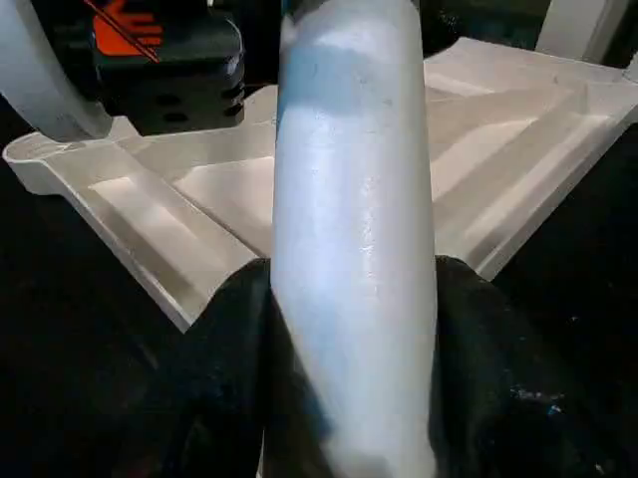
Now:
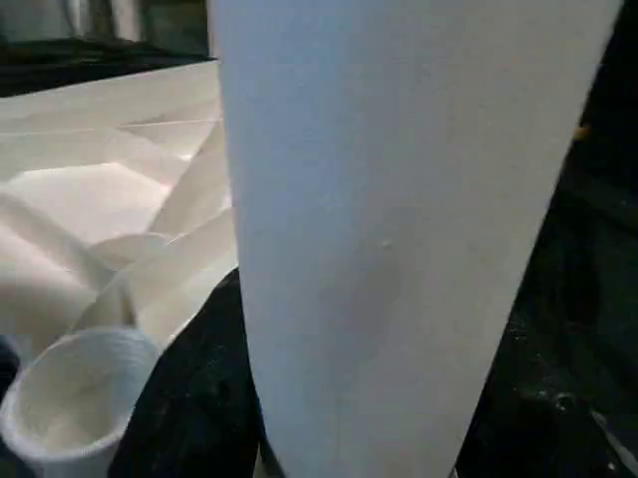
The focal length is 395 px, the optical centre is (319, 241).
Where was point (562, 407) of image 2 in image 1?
on the gripper
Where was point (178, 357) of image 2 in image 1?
on the gripper
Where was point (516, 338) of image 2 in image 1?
on the gripper
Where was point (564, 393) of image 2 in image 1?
on the gripper
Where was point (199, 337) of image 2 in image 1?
on the gripper
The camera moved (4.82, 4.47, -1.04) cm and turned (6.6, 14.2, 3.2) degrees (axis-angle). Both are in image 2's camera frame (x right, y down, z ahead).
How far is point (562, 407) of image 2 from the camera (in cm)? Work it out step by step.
In image 1: it moves with the camera, so can't triangulate
Estimated depth ≈ 6.1 cm
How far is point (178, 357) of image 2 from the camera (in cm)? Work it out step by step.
In image 1: it moves with the camera, so can't triangulate
Estimated depth ≈ 6.8 cm
